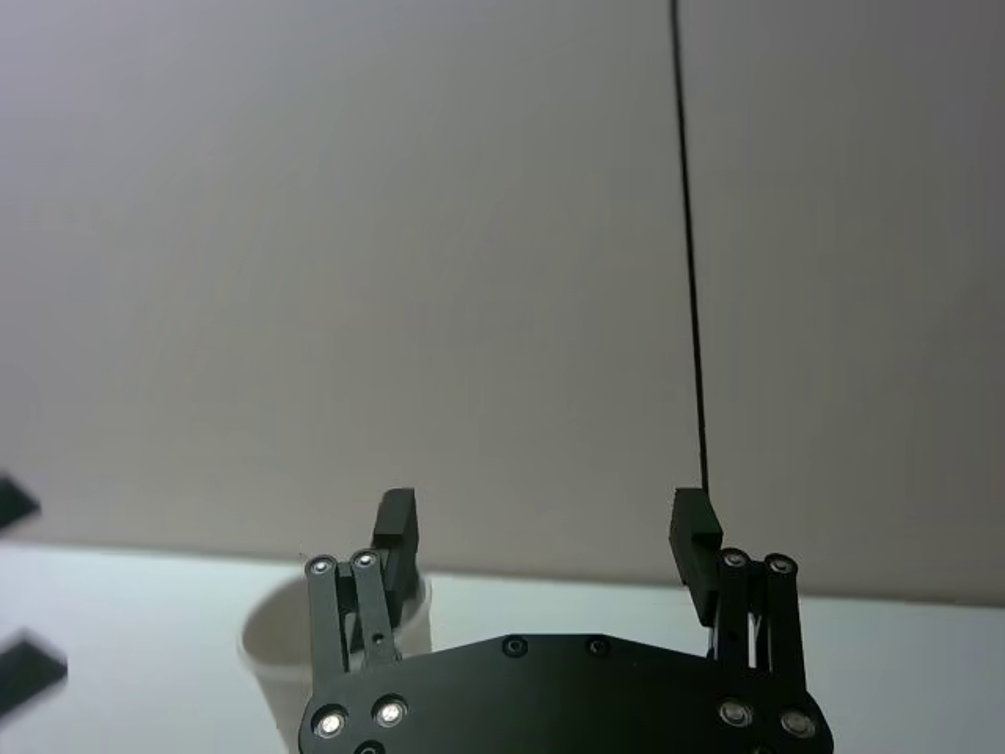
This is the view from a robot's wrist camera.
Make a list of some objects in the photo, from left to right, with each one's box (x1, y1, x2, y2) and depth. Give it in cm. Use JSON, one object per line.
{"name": "black plastic part", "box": [0, 476, 41, 531], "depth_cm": 21.9}
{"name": "white cup", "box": [239, 576, 432, 752], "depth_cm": 29.9}
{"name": "black plastic part", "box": [371, 489, 419, 627], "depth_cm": 13.9}
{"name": "black plastic part", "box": [669, 489, 722, 627], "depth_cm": 14.1}

